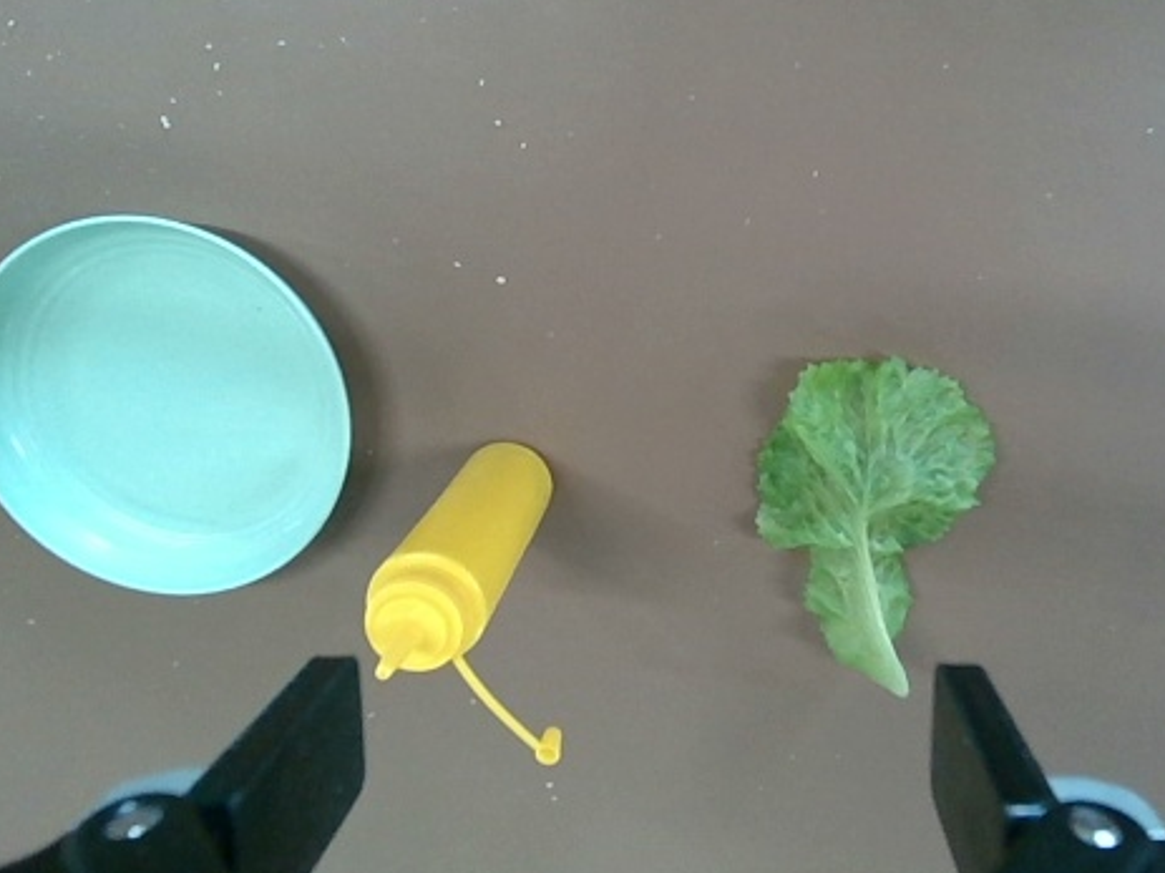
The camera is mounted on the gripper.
How far is the mint-green plate @ (152, 391) from me, looking through this camera? Round it.
=> 0.50 meters
How far is the yellow squeeze bottle @ (439, 589) from me, looking through this camera? Round it.
=> 0.35 meters
So how far is the yellow squeeze bottle @ (439, 589) from the mint-green plate @ (152, 391)? Round it.
=> 0.25 meters
Planning a pinch grasp on the mint-green plate @ (152, 391): how wide is it? Round it.
=> 0.20 meters
